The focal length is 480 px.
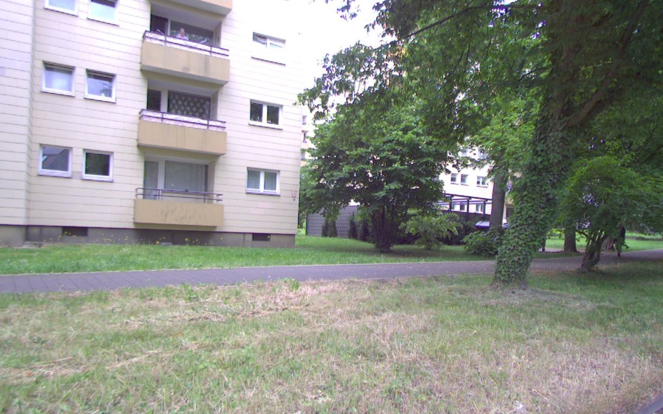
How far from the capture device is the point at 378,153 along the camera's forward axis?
674 inches

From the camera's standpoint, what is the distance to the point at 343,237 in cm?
2741

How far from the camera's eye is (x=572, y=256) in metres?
19.7

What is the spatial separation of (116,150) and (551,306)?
14.8m

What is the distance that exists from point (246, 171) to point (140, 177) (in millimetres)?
3975

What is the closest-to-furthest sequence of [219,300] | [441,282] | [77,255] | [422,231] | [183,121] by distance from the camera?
[219,300] → [441,282] → [77,255] → [183,121] → [422,231]

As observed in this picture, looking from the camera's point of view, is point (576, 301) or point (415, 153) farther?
point (415, 153)

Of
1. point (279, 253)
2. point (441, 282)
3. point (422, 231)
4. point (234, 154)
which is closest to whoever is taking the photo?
point (441, 282)

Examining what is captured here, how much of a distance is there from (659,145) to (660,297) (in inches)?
259

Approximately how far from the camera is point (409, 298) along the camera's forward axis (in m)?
7.35

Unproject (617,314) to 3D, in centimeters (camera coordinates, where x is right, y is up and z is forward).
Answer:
(403, -146, 669)

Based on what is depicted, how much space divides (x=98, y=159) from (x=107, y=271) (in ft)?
36.1

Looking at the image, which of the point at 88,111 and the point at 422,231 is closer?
the point at 88,111

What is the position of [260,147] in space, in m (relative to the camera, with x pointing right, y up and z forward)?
(-2.86, 2.33, 19.35)

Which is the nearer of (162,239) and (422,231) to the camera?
(162,239)

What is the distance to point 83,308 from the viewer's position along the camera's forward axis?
19.2 ft

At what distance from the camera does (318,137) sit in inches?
688

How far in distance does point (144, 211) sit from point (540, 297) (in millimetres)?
13114

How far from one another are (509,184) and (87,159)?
16.3 m

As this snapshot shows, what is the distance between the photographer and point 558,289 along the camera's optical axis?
9.33m

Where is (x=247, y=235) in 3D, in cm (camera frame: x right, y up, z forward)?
(-335, -110, 1906)

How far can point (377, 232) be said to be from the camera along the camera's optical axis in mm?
19830

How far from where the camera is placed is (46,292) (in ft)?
21.5
